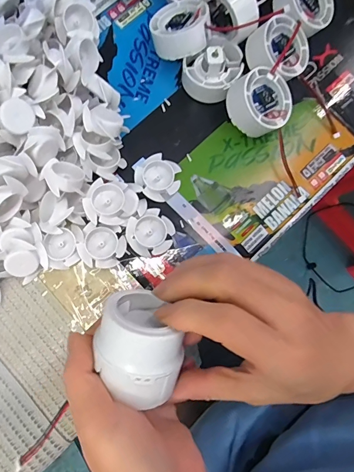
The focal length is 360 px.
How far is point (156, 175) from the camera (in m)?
0.315
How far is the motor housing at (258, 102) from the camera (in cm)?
31.7
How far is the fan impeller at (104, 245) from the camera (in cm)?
30.5
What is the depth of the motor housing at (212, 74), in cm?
33.1
